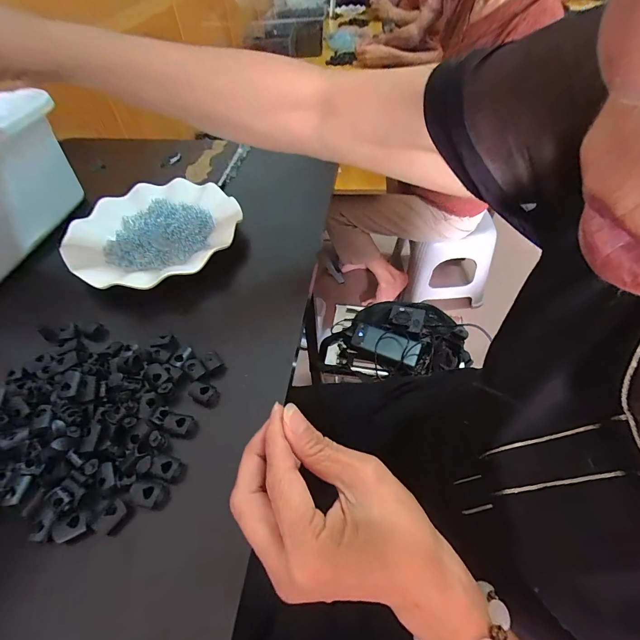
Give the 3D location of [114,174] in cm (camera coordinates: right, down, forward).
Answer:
(-31.8, -22.6, 53.8)

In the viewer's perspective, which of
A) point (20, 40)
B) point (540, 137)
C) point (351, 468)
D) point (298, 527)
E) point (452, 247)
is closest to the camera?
point (298, 527)

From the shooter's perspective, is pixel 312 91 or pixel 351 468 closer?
pixel 351 468

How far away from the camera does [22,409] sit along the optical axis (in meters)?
0.258

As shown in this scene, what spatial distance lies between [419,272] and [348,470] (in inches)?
40.27

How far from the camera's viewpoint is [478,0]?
71.7 centimetres

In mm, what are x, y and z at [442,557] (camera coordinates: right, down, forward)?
(66, 127, 186)

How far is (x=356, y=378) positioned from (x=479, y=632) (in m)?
0.600

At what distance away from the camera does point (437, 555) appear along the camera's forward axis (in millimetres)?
184

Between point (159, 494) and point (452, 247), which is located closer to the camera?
point (159, 494)

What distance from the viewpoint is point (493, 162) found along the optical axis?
23.5cm

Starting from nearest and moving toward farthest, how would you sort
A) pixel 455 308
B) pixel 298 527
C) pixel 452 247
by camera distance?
pixel 298 527 < pixel 452 247 < pixel 455 308

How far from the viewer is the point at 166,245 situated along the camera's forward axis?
383 mm

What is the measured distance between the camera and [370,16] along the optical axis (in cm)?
183.4

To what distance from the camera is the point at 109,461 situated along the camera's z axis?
9.54 inches

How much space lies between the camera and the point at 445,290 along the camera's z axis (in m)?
1.168

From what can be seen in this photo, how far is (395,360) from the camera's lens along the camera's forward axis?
0.766 metres

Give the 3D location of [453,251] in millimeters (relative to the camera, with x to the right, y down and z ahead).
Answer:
(402, -206, 1047)

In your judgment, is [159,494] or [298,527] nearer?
[298,527]

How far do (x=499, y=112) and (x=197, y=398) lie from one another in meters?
0.289

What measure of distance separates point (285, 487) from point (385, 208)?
904 mm

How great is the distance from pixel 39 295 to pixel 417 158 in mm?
490

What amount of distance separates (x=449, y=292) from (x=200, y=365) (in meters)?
1.036
